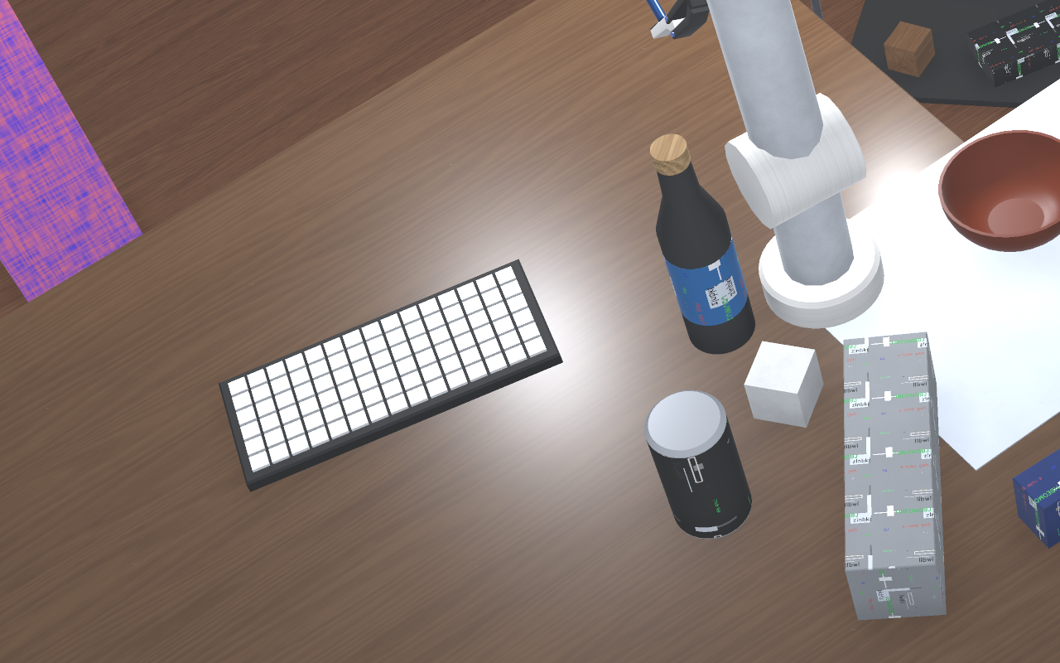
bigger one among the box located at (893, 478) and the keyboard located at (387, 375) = the keyboard
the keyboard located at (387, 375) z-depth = 6 feet
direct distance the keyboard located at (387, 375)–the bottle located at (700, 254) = 1 foot
